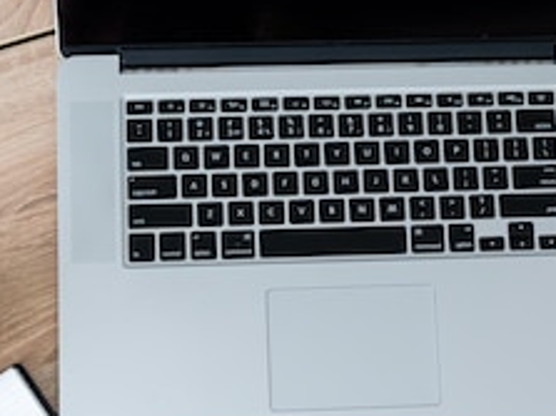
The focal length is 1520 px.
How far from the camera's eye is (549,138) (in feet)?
3.66

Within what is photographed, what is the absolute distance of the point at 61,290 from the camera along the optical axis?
1.11 meters

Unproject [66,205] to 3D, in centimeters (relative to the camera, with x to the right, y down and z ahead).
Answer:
(-15, 0, 111)

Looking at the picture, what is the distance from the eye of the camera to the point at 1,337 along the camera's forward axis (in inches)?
44.2

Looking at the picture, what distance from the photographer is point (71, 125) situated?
3.68 ft

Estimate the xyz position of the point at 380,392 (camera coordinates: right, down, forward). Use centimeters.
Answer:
(7, 13, 110)

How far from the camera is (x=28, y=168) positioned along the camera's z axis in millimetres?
1141

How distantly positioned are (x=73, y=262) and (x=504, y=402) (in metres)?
0.32

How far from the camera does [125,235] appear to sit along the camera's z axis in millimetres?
1112

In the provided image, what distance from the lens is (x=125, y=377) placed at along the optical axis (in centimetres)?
110

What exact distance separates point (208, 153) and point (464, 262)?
203 millimetres

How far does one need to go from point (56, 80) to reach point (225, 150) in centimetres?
14

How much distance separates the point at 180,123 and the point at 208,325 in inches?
5.8

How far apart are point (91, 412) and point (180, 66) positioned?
0.84 ft

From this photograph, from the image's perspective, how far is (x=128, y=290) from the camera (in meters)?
1.11

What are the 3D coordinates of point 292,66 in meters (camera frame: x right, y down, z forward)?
(0.01, -0.11, 1.12)

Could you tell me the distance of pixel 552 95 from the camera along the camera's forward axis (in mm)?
1120

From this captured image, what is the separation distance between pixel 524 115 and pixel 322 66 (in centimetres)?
15
